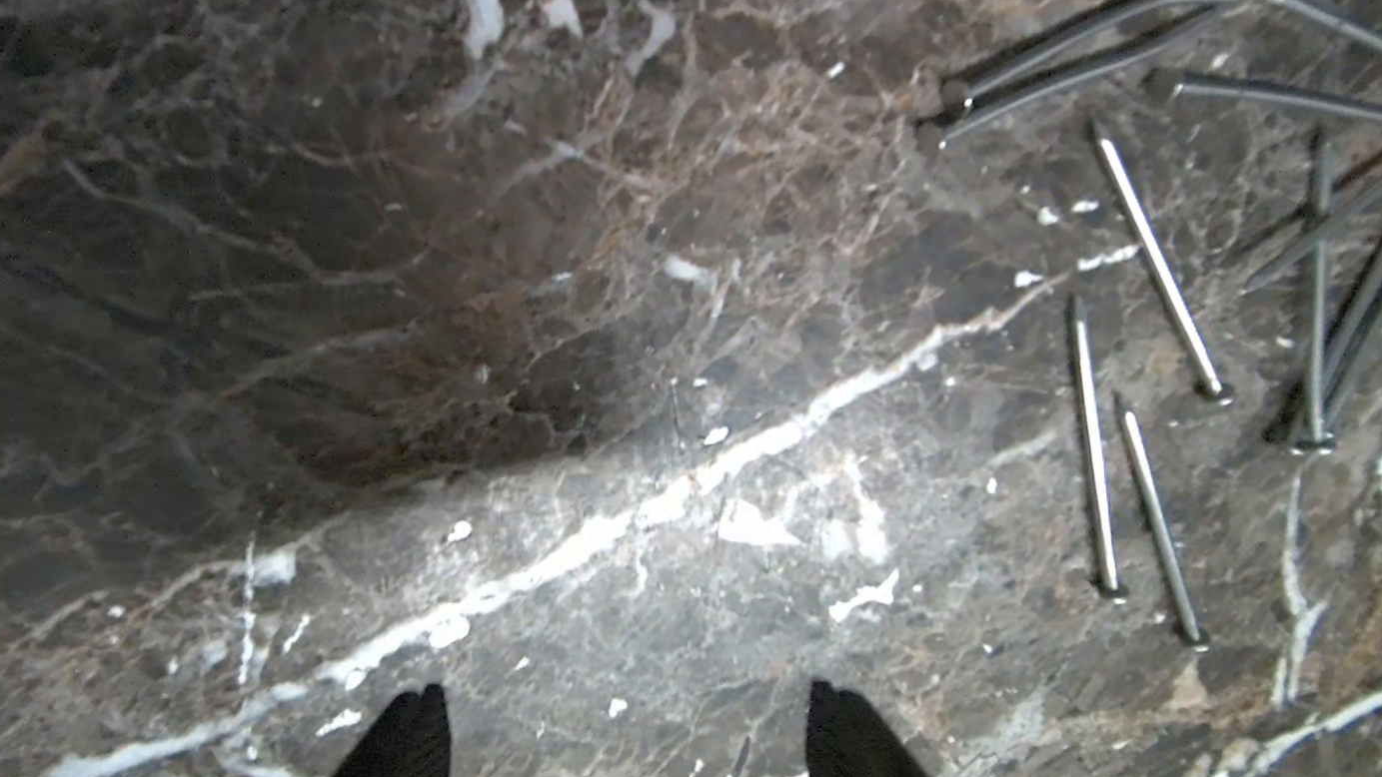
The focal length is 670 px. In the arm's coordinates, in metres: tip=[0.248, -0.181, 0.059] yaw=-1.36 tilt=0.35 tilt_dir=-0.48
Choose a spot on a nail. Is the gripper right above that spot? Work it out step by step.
Nail: at (1210, 388)
Where the gripper would land: (579, 554)
Gap right in the image ≈ 0.153 m
Gap up in the image ≈ 0.026 m
Image right, in the arm's axes = (cos(yaw), sin(yaw)) = (cos(-1.36), sin(-1.36)) = (0.209, -0.978)
Image up, in the arm's axes = (-sin(yaw), cos(yaw)) = (0.978, 0.209)
Move = gap right × image right + gap up × image up = 0.153 × (0.209, -0.978) + 0.026 × (0.978, 0.209) = (0.057, -0.144) m
Goal = tip + move = (0.248, -0.181) + (0.057, -0.144) = (0.305, -0.325) m
Length of the move = √(0.057² + (-0.144)²) = 0.155 m
Lined up (within 0.02 m)? 0.155 ≥ 0.02, so no
